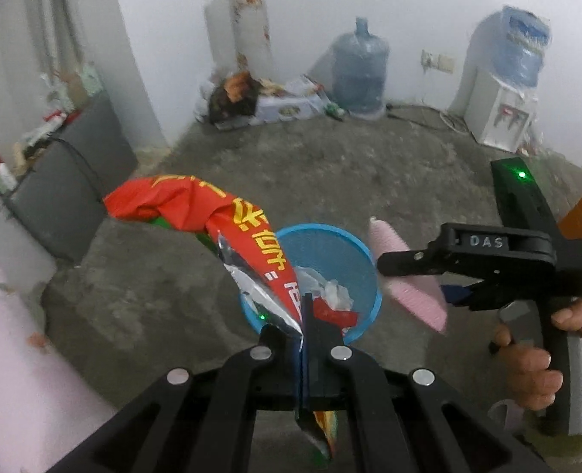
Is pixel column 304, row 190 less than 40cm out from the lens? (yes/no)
No
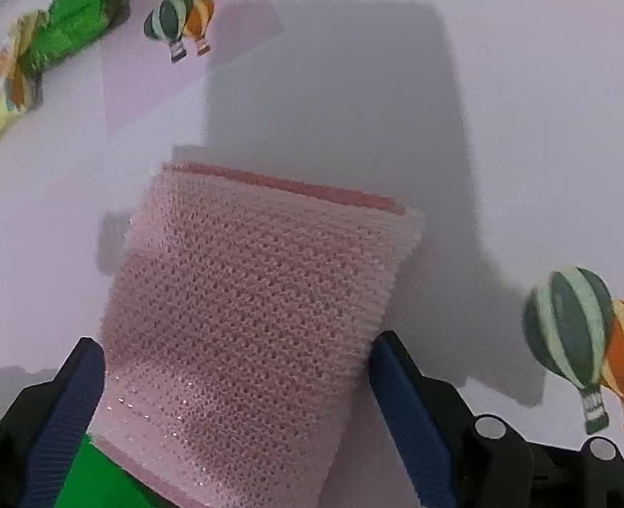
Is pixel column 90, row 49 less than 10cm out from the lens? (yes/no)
No
